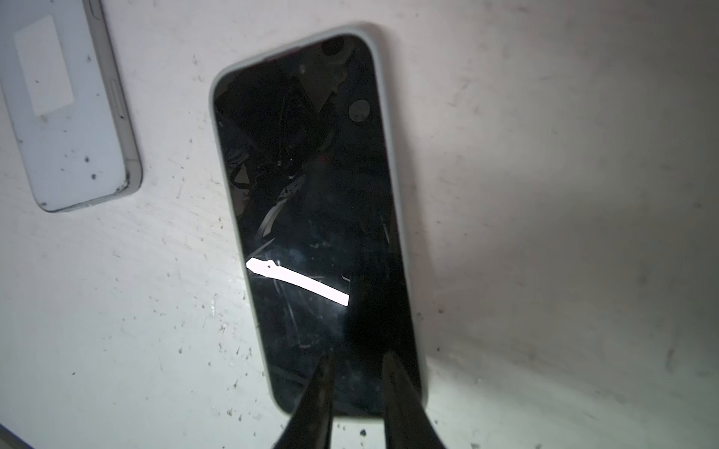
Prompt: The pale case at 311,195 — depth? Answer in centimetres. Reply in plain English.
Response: I'd say 10.4 cm.

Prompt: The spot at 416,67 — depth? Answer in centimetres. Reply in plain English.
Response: I'd say 9.8 cm.

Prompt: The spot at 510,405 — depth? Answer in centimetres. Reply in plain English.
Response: I'd say 10.6 cm.

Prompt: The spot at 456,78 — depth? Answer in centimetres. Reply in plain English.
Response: I'd say 9.6 cm.

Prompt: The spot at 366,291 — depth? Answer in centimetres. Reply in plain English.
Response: I'd say 10.4 cm.

